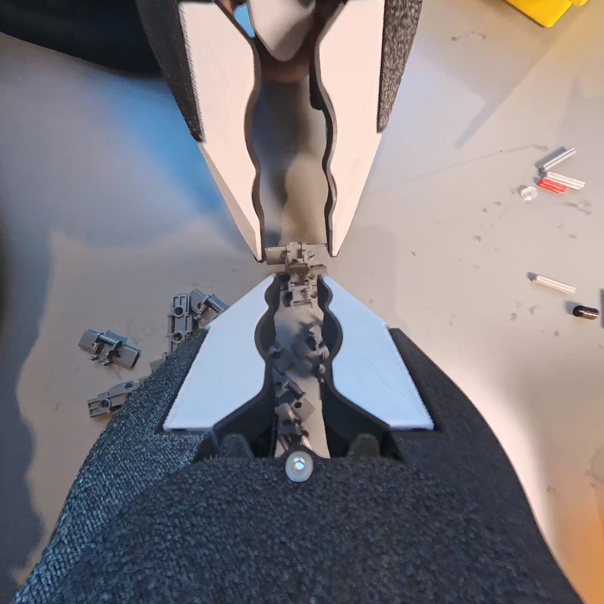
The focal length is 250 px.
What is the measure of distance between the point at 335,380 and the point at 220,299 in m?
0.115

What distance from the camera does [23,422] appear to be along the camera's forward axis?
16.2 centimetres

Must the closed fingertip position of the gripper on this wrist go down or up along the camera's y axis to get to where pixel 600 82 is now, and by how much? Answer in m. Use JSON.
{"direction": "up", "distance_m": 0.135}

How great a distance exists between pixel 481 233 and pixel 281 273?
0.133m

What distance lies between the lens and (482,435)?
0.061 meters

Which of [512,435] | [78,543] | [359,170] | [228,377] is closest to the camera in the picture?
[78,543]

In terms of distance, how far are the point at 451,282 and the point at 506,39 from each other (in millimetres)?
178

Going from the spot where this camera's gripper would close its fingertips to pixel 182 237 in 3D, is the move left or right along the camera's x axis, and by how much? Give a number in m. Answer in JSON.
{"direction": "left", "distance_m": 0.080}

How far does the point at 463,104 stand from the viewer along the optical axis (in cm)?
17.4

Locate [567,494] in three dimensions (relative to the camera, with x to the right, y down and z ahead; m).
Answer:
(0.157, 0.113, 0.149)

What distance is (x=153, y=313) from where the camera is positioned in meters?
0.167

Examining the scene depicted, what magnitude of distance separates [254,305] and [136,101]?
190 mm

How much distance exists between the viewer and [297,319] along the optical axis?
0.164 meters

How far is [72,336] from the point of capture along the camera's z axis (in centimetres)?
16.7

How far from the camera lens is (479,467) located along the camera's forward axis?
5.5 centimetres

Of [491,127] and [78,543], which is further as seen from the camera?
[491,127]

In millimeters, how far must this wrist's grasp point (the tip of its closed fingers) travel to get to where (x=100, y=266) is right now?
137

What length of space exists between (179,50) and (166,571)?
0.147 meters

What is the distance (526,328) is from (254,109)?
0.762 feet

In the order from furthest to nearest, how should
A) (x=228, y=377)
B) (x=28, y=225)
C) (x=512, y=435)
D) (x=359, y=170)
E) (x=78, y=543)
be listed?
(x=28, y=225), (x=512, y=435), (x=359, y=170), (x=228, y=377), (x=78, y=543)

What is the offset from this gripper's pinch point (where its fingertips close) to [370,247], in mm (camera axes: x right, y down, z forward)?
(45, -21, 15)

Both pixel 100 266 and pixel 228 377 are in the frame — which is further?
pixel 100 266

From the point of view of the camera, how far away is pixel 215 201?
0.568 feet

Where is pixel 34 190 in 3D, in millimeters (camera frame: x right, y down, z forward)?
(-186, -78, 177)

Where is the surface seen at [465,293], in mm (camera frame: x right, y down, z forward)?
(105, -5, 162)

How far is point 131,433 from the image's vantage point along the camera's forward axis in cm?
6.1

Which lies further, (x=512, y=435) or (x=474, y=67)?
(x=474, y=67)
